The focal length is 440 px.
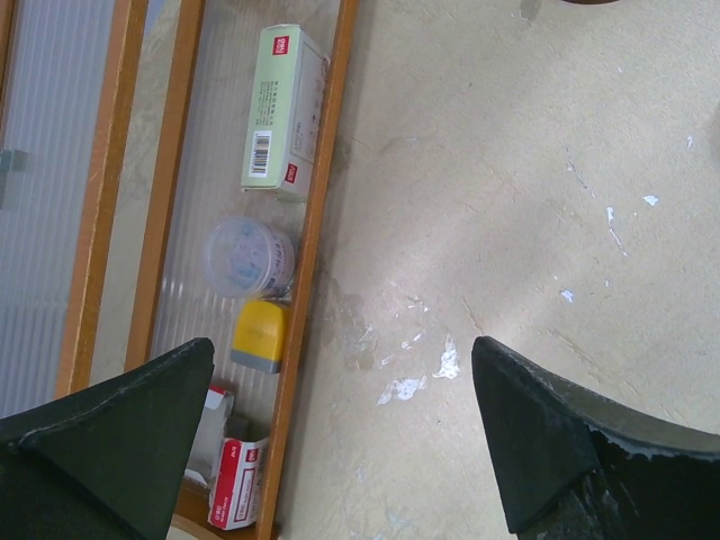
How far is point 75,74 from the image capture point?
24.6cm

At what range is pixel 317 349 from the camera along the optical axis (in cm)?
34.2

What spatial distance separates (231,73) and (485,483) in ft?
1.289

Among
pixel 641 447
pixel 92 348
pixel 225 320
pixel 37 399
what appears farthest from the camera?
pixel 225 320

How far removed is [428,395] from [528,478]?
0.207 metres

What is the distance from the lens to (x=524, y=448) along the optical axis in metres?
0.101

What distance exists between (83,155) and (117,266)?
247 mm

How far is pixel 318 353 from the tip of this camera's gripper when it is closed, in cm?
19.9

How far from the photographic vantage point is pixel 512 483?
109 millimetres

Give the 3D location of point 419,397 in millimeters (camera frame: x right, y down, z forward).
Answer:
(37, 86, 305)

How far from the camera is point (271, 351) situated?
1.083 feet

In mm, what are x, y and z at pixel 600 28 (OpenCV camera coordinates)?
(145, -151, 267)

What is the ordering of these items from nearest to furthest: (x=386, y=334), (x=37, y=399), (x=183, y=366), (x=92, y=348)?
(x=183, y=366) < (x=92, y=348) < (x=37, y=399) < (x=386, y=334)

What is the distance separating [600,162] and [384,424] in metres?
0.224

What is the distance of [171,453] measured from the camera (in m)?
0.114

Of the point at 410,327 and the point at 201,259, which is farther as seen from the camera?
the point at 201,259

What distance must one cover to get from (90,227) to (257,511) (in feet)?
0.791

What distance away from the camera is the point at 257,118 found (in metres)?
0.306

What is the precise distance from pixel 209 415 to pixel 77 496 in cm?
30.4

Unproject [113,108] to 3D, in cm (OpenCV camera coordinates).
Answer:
(-12.6, -8.2, 21.5)

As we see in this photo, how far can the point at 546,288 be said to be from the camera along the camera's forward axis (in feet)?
0.894

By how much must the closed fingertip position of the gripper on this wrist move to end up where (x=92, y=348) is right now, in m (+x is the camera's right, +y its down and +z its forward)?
(-0.132, 0.013, 0.074)

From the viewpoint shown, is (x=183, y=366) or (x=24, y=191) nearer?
(x=183, y=366)

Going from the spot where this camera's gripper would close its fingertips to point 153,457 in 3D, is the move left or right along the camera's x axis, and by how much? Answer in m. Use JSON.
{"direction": "left", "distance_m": 0.043}

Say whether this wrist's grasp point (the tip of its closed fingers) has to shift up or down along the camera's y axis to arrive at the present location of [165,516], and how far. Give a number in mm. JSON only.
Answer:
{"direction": "down", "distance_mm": 38}

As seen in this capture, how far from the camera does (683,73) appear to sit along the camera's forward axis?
9.73 inches
